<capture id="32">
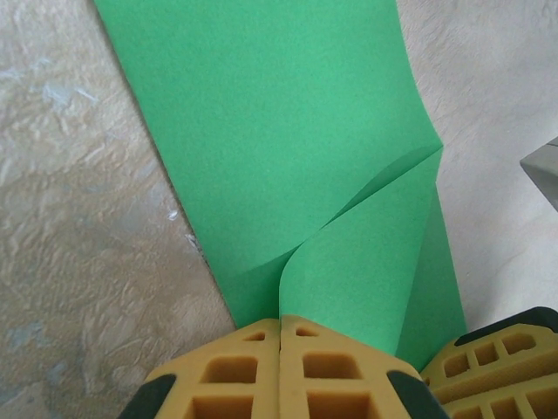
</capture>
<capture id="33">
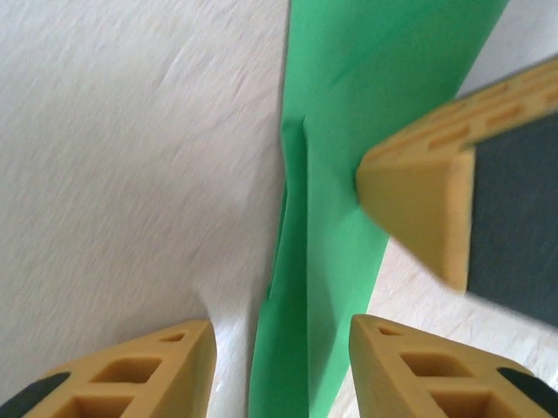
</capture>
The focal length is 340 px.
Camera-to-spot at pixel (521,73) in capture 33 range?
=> The camera is 3.7 inches from the spot at pixel (521,73) in capture 33.
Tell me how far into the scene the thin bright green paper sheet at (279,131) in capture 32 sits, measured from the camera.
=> Approximately 3.8 inches.
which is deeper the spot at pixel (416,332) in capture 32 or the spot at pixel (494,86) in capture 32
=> The spot at pixel (494,86) in capture 32 is the farther one.
